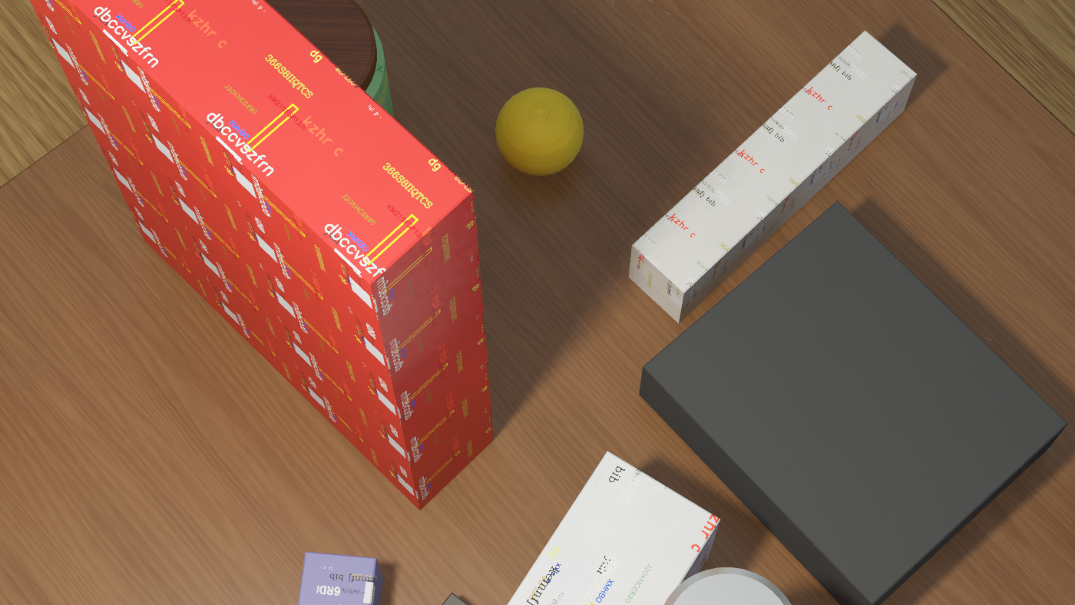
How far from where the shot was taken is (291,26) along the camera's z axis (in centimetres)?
78.6

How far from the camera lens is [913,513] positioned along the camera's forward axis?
99.5 centimetres

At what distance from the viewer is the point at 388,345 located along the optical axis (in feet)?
2.67

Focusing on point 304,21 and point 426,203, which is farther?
point 304,21

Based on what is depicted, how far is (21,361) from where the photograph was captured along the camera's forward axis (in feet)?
3.53

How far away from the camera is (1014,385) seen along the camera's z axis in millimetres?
1019

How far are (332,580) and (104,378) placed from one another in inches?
7.30

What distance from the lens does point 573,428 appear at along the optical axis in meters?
1.06

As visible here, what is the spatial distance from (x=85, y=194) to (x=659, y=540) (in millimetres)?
388

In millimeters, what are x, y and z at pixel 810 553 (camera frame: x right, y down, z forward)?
(138, 127, 1006)

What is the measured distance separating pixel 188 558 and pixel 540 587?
0.20 meters

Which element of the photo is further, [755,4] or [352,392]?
[755,4]

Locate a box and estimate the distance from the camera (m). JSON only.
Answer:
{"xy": [295, 217], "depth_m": 0.763}

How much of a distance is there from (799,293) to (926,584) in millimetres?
164

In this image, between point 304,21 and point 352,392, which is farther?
point 304,21

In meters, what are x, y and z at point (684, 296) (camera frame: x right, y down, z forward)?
(0.077, -0.003, 1.046)

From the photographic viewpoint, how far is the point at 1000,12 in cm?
205.1

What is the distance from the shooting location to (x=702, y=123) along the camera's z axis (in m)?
1.13
